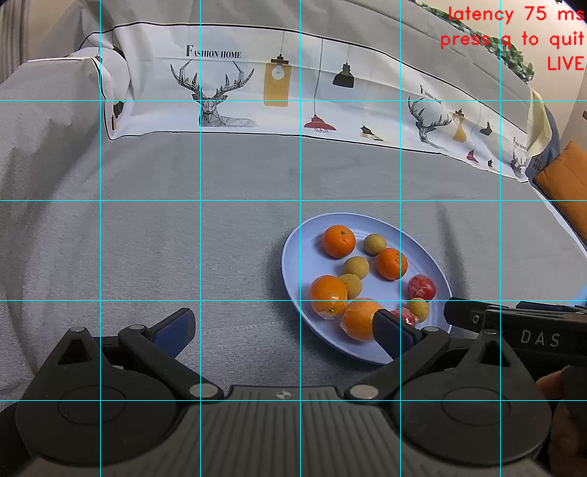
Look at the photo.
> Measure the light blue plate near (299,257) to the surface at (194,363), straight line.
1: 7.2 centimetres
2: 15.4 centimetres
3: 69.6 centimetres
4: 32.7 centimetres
2
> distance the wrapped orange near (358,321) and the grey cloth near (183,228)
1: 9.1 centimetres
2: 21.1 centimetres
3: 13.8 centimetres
2
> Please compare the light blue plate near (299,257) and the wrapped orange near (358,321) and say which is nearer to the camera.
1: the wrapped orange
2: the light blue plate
1
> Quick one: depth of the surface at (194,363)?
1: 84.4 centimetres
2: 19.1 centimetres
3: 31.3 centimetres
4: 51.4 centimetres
2
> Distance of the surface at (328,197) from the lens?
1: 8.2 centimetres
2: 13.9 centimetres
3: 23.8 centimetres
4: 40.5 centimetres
4
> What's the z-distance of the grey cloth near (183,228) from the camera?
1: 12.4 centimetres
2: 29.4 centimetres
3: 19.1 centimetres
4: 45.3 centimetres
2
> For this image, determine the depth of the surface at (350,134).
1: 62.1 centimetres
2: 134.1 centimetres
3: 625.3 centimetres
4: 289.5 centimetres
1
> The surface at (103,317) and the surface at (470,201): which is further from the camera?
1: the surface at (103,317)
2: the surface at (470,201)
2
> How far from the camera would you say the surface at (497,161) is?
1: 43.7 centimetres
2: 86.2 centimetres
2
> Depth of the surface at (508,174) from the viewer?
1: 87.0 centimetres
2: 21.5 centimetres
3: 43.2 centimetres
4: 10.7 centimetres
1
